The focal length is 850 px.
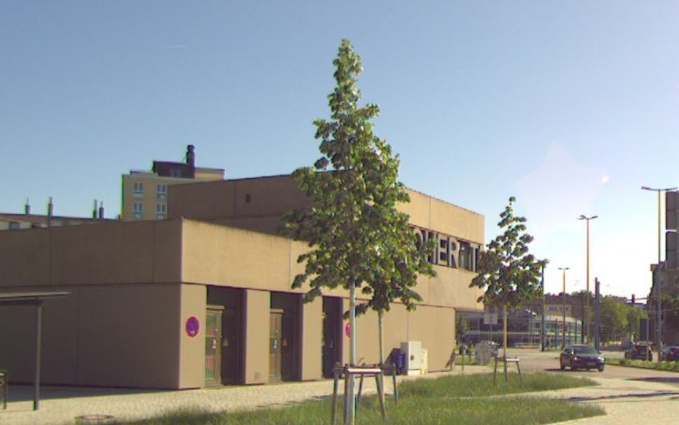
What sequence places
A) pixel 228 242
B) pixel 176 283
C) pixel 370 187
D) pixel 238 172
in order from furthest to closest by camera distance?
pixel 238 172 → pixel 228 242 → pixel 176 283 → pixel 370 187

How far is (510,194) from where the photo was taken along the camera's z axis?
26228 millimetres

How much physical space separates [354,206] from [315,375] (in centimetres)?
1567

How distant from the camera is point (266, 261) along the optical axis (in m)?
27.3

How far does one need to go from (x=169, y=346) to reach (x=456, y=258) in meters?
19.8

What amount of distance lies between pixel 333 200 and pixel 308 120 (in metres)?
1.56

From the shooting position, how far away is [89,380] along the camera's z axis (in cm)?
2530

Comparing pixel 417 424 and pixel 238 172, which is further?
pixel 238 172

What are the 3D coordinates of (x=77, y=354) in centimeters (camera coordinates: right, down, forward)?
(-753, 401, 2548)

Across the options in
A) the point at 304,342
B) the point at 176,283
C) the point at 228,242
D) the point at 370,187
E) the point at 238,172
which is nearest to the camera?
the point at 370,187

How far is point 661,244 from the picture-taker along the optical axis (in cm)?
2546

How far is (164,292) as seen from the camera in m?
24.0

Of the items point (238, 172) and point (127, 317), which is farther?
point (238, 172)

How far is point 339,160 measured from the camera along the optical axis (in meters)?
13.8

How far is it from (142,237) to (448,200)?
1830 cm

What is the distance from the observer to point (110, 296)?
82.4 feet

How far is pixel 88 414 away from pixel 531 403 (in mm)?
8437

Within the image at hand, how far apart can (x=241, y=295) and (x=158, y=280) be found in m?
2.98

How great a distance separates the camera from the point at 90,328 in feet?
83.3

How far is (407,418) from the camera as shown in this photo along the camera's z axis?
12.2 meters

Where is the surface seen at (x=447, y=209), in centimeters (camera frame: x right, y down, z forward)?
(508, -16, 3944)

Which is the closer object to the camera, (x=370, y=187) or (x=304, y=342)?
(x=370, y=187)

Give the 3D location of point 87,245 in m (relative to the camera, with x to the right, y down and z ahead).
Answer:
(-7.22, 0.99, 25.71)
